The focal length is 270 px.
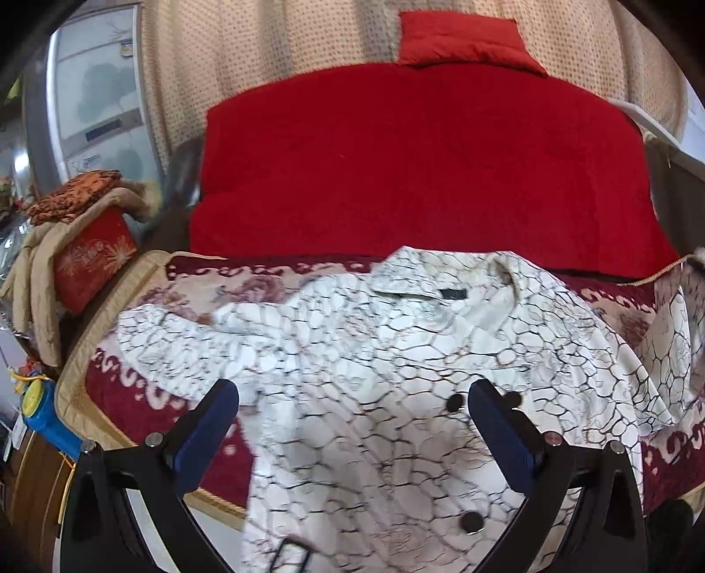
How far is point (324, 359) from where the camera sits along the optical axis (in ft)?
0.97

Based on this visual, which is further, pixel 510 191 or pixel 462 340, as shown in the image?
pixel 510 191

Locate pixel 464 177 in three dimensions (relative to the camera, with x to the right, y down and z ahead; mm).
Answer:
(239, -265, 489)

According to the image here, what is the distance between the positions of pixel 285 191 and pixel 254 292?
0.30m

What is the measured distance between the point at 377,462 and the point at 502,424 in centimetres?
18.0

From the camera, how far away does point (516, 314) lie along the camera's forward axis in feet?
0.98

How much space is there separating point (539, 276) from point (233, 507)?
1.526ft

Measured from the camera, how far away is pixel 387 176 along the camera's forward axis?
0.54 metres

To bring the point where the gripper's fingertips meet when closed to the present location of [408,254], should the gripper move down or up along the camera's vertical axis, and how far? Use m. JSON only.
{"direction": "up", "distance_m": 0.115}

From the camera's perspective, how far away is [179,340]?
1.187ft

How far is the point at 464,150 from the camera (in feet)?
1.59

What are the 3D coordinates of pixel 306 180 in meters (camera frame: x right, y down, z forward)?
(-0.107, -0.293, 0.595)

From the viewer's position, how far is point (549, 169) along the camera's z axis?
42.0 cm

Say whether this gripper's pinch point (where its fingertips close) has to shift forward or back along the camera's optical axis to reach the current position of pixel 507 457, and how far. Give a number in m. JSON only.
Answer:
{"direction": "back", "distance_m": 0.061}

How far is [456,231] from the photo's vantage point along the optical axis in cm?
49.6

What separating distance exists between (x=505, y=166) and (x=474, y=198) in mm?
114

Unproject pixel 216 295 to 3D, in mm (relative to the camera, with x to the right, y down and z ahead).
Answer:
(-248, -14, 456)

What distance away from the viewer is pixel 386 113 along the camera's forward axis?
527mm

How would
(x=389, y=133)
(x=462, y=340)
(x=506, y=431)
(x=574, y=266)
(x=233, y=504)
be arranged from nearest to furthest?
1. (x=506, y=431)
2. (x=233, y=504)
3. (x=462, y=340)
4. (x=574, y=266)
5. (x=389, y=133)

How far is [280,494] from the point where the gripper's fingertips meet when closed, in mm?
155

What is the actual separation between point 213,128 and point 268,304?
759 mm

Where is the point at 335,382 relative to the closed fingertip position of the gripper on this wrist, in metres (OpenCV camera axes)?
(-0.015, 0.048, 0.147)

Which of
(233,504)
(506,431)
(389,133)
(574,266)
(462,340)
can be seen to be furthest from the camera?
(389,133)

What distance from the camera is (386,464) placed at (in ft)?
0.71

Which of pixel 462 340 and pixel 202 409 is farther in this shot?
pixel 462 340

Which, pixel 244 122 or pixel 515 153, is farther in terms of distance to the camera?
pixel 244 122

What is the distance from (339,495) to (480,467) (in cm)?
12.7
